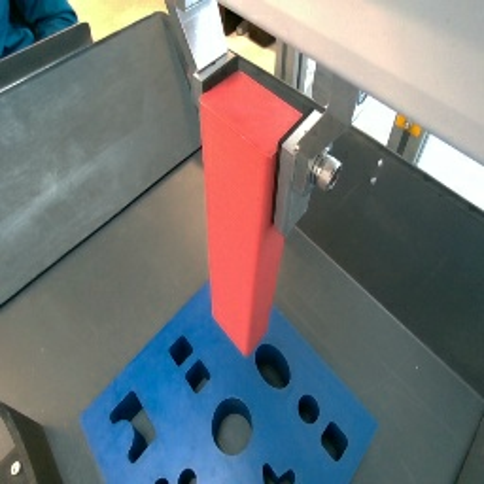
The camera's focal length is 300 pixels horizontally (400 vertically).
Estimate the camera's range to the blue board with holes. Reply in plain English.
The estimated depth of the blue board with holes from the camera is 318 mm.

